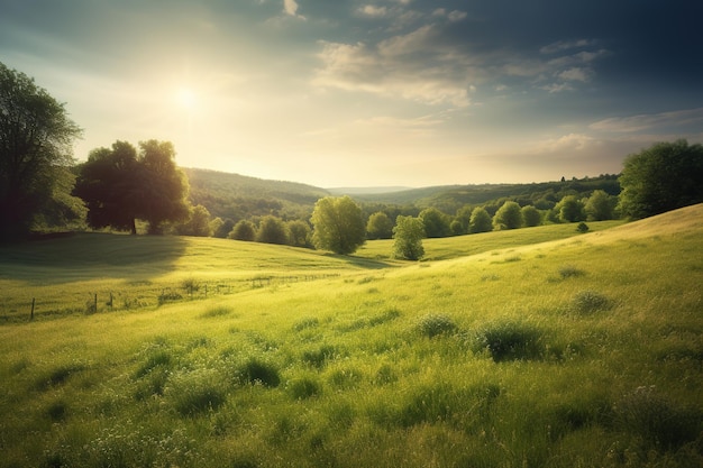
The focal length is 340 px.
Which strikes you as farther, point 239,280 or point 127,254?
point 127,254

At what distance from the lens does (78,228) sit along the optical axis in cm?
6581

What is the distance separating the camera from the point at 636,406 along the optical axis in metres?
4.54

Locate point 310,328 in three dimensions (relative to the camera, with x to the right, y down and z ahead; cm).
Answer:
(-152, 349, 1252)

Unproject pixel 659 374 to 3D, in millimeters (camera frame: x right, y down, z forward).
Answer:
(5134, 2338, 5637)

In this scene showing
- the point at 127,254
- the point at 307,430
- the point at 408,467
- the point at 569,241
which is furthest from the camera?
the point at 127,254

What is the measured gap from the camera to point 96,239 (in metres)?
58.2

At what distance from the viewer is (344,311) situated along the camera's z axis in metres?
14.6

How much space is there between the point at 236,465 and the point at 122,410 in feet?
14.4

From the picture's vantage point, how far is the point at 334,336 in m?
11.0

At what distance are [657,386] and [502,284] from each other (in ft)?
33.1

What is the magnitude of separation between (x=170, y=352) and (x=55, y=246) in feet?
186

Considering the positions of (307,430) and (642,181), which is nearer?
(307,430)

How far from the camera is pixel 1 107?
46.1 metres

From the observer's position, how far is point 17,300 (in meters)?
24.6

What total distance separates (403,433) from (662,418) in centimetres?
335

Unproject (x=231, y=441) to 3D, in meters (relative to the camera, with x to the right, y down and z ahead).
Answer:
(-1.96, 3.41, 5.55)

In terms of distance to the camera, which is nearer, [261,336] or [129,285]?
[261,336]

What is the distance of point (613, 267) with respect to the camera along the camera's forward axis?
14.8 m

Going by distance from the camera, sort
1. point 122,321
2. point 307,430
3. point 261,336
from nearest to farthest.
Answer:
point 307,430, point 261,336, point 122,321

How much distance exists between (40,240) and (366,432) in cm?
6987

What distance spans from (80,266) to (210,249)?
1910cm

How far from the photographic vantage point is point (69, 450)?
6.20 m
